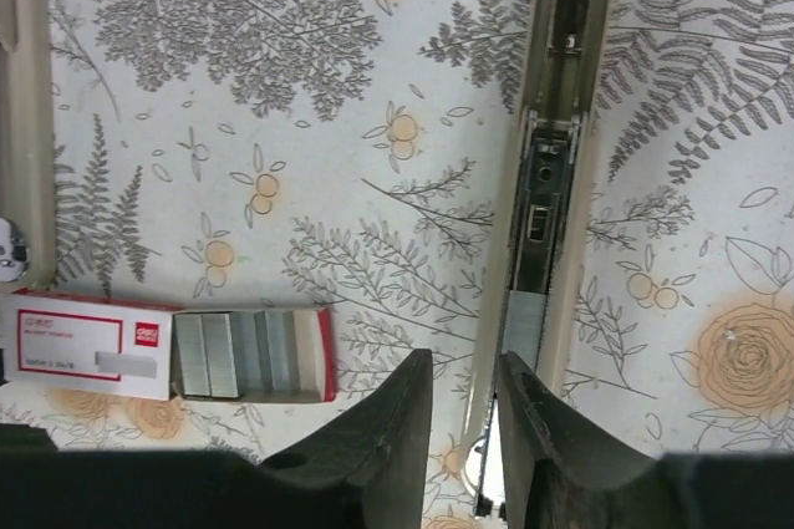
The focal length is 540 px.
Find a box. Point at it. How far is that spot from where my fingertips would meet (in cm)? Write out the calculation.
Where the fingertips would meet: at (463, 362), depth: about 14.9 cm
Box: at (133, 349), depth: about 22.3 cm
Ahead = object depth - fingertip depth = 22.3 - 14.9 = 7.4 cm
Right of the fingertips: about -13.8 cm
Down from the fingertips: about 0.4 cm
Straight-line distance = sqrt(ahead^2 + right^2 + down^2) = sqrt(7.4^2 + (-13.8)^2 + 0.4^2) = 15.7 cm
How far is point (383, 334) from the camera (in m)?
0.217
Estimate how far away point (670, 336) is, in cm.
19.8
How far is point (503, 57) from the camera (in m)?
0.191
